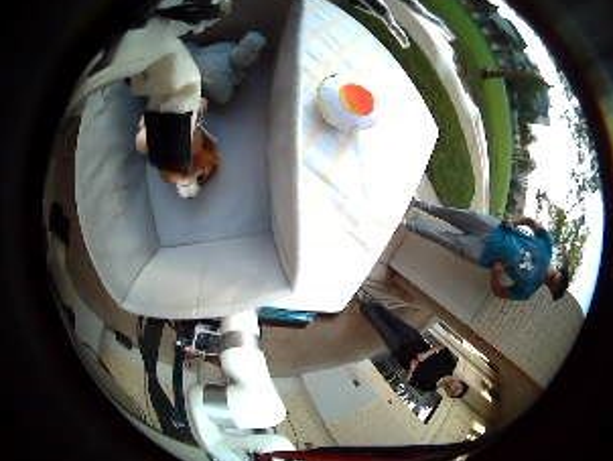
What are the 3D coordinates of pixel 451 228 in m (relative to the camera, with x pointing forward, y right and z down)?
(1.267, 1.614, 0.026)

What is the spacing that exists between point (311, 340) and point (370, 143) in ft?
7.625

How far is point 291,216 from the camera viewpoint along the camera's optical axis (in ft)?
0.441

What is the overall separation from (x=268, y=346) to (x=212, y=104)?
7.403 feet

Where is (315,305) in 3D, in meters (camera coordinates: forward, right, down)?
(0.418, 0.023, 0.215)

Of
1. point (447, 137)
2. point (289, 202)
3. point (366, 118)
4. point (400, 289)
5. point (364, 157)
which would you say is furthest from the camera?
point (400, 289)

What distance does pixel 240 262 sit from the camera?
196mm

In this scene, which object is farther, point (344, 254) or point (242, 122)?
point (344, 254)

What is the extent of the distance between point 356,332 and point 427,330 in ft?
16.943

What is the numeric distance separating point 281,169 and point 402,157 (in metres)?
0.357

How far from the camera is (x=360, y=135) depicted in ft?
0.881

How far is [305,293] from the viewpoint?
384 mm

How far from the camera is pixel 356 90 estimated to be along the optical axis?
17.1 cm

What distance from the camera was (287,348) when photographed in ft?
5.883

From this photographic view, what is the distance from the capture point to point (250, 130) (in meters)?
0.199

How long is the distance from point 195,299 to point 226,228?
132mm

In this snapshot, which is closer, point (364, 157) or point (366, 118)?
point (366, 118)

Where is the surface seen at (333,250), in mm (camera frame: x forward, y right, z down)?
(359, 64, 49)

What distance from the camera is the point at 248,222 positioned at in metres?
0.254

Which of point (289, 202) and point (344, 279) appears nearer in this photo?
point (289, 202)

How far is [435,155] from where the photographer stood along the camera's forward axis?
1.285 m

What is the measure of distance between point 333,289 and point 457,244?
118.9 cm

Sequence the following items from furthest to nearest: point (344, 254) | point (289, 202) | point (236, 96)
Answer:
1. point (344, 254)
2. point (236, 96)
3. point (289, 202)
